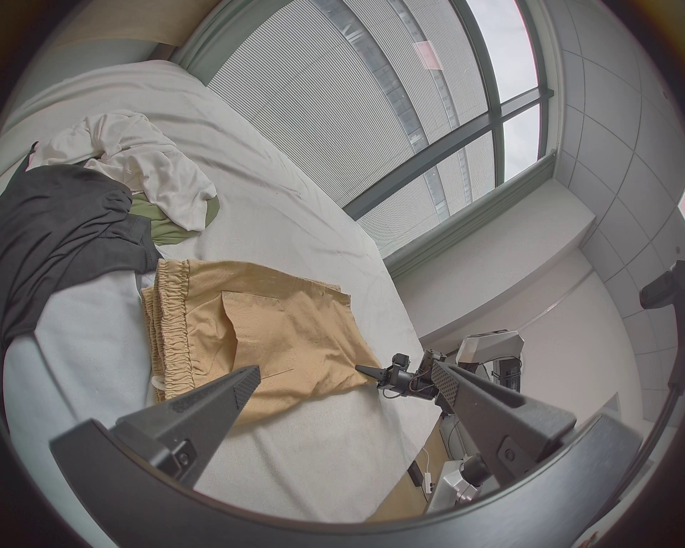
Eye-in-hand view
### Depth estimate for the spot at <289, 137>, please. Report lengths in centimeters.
Around 95.5 centimeters.

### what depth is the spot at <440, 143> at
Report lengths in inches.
Around 46.0 inches.

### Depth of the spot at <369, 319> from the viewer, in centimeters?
Around 65.4 centimeters.

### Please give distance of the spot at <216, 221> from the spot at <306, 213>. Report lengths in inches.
Around 16.8 inches.

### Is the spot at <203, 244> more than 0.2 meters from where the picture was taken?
Yes.

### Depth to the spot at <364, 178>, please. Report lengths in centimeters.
Around 135.3 centimeters.

